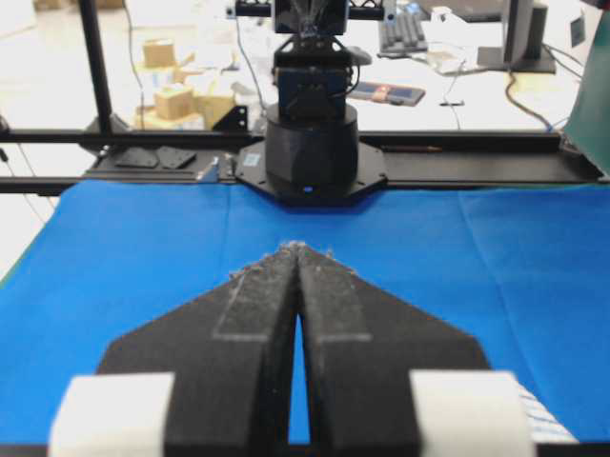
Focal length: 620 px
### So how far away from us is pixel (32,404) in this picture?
478 millimetres

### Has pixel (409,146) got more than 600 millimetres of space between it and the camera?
Yes

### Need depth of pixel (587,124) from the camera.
911 millimetres

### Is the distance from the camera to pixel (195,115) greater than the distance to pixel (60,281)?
Yes

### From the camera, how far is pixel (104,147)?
937 millimetres

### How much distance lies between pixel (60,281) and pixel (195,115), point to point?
2653 millimetres

